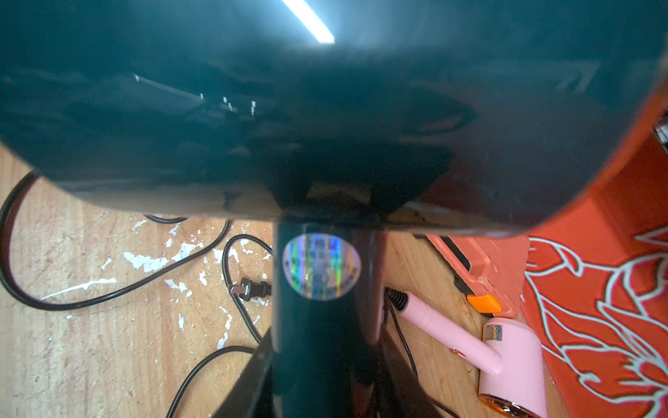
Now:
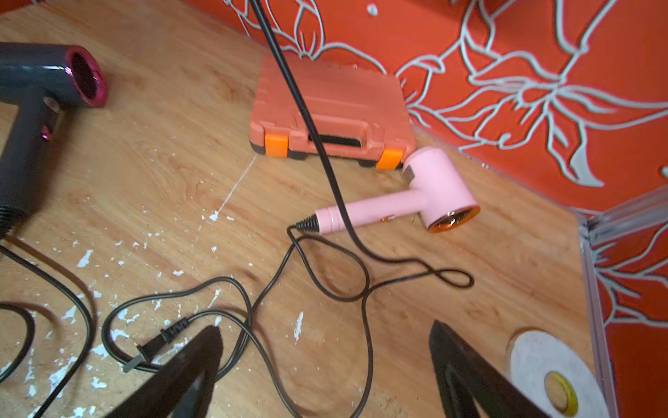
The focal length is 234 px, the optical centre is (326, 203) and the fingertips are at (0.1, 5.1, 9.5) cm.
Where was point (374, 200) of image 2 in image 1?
[456, 327]
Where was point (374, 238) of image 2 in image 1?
[431, 356]
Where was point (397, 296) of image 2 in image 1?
out of view
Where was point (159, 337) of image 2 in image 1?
[259, 286]
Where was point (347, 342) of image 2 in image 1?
out of view
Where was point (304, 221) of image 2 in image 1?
[396, 292]
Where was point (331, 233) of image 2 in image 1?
[406, 321]
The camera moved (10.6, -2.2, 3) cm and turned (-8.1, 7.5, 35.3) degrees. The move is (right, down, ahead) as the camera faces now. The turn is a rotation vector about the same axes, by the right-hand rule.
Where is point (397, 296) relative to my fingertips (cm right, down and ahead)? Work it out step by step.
In image 1: out of view, so can't triangulate
Estimated depth ≈ 31.4 cm
Right of the camera ≈ 9.5 cm
Down from the camera ≈ 11.6 cm
From the fingertips = (right, down, depth) - fingertips = (9.5, 11.6, 31.4) - (0.1, 5.1, 9.5) = (9.4, 6.5, 21.9) cm
Between the fingers? no
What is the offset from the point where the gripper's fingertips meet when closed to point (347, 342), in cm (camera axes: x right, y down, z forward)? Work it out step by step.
In image 1: out of view, so can't triangulate
Estimated depth ≈ 27.7 cm
Right of the camera ≈ 2.4 cm
Down from the camera ≈ 15.3 cm
From the fingertips = (right, down, depth) - fingertips = (2.4, 15.3, 27.7) - (0.1, 5.1, 9.5) = (2.3, 10.2, 18.2) cm
Between the fingers? no
